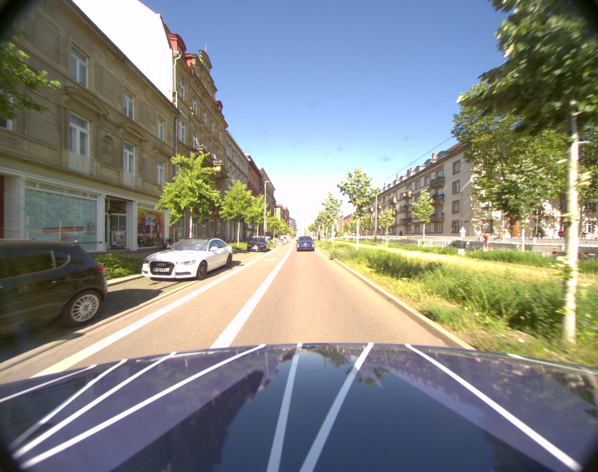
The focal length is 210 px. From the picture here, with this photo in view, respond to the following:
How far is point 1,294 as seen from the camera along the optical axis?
2682 mm

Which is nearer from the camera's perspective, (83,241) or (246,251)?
(83,241)

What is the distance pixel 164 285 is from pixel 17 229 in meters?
7.29

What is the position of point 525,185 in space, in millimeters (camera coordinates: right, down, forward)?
(13040, -3039, 12128)

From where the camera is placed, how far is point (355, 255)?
11.7 meters

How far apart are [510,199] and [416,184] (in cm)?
3791

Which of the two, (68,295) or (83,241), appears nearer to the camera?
(68,295)

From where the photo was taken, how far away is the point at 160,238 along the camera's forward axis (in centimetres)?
1591

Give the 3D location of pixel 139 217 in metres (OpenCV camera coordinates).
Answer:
(-11.44, -1.45, 14.95)

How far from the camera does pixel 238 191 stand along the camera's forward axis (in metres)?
22.5

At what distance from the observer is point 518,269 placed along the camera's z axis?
33.9ft

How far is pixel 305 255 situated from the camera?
1718cm

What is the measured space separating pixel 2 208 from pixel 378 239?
39.5 metres

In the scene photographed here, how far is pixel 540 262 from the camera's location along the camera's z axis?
10.5 meters

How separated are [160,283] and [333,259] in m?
8.93

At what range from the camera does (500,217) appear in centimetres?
3041

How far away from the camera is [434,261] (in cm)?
1340

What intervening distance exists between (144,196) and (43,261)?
14.2 metres

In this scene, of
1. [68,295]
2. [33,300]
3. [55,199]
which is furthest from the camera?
[55,199]

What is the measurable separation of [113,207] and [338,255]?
64.1 feet

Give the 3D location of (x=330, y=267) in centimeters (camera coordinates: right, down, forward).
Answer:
(149, 148, 1054)

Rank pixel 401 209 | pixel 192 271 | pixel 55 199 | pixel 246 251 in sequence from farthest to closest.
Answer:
pixel 401 209, pixel 246 251, pixel 55 199, pixel 192 271
